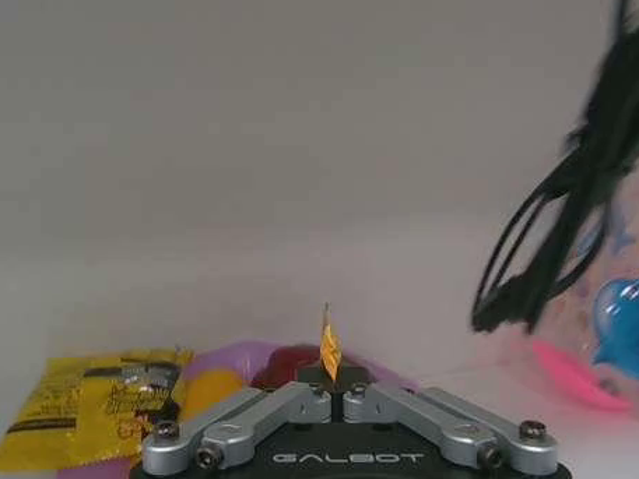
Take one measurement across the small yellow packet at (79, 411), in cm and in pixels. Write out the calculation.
True size: about 8.7 cm
Edges: (15, 418), (181, 401)
Size in the image = sqrt((181 - 15)^2 + (418 - 401)^2) = 167 px
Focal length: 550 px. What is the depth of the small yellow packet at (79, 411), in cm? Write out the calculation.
Distance from the camera = focal length * true size / size in the image = 550 * 8.7 / 167 = 28.7 cm
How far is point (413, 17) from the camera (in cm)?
38.8
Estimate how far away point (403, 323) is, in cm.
45.9
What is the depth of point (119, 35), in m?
0.334
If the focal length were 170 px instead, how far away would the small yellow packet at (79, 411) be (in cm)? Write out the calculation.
Distance from the camera = focal length * true size / size in the image = 170 * 8.7 / 167 = 8.9 cm
